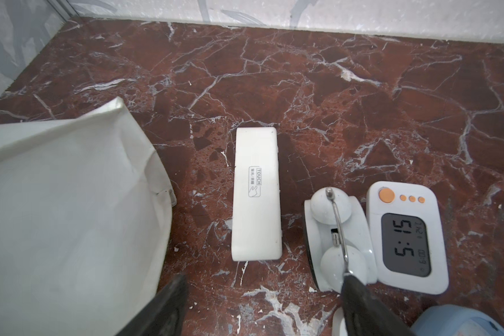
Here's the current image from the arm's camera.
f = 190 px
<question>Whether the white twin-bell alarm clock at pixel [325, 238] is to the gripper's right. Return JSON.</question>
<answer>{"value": true}</answer>
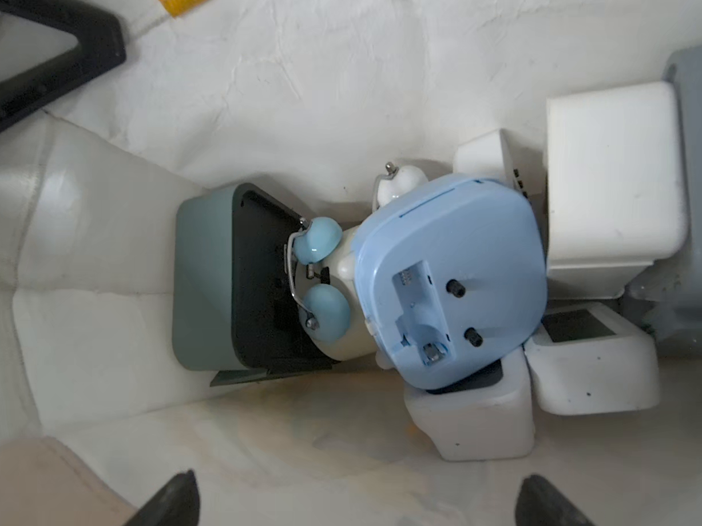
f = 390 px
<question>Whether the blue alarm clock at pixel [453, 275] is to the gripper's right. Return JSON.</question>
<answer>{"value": true}</answer>
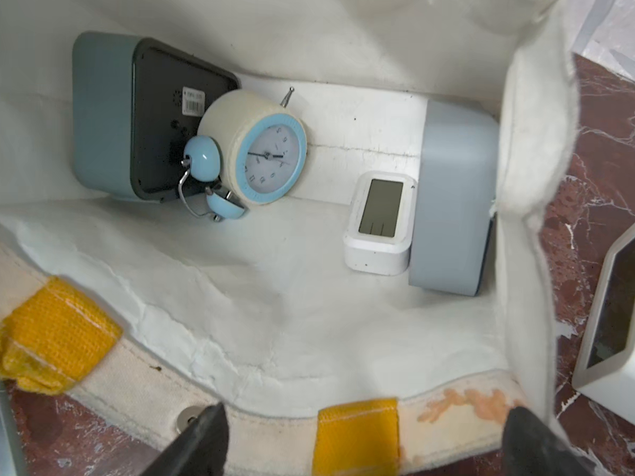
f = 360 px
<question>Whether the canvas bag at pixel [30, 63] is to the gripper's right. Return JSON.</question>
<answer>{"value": false}</answer>
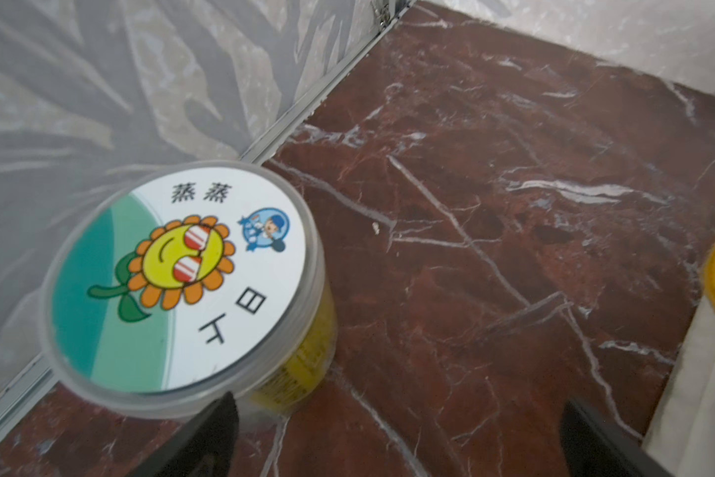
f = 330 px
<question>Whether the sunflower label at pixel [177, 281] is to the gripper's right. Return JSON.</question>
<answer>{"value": false}</answer>
